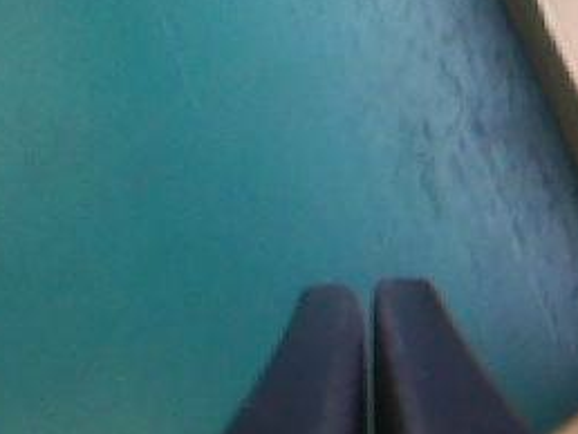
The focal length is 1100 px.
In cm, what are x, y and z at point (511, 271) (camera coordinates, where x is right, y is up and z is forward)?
(7.4, -1.8, 37.0)

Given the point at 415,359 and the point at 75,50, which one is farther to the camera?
the point at 75,50

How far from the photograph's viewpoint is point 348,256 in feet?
1.253

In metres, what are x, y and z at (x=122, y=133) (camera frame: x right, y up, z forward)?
(-0.060, 0.031, 0.405)

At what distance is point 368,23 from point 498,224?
8.6cm

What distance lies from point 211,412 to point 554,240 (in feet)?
0.420

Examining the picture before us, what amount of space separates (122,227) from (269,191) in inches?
2.14

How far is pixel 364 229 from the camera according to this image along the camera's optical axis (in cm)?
38.2

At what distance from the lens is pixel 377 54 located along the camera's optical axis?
0.391 metres

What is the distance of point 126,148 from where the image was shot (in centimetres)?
40.4

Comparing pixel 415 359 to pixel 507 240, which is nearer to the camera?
pixel 415 359

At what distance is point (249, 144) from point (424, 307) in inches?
11.36

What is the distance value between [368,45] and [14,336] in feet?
0.526

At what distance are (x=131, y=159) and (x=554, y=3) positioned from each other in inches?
6.30

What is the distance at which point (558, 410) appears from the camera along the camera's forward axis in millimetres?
361

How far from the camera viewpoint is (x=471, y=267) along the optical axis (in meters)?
0.373

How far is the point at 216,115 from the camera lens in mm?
399

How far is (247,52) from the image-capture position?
40.0cm

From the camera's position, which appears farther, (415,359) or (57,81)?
(57,81)

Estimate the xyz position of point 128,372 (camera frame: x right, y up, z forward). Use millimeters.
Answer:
(-54, -52, 392)

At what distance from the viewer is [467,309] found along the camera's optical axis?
37.2cm
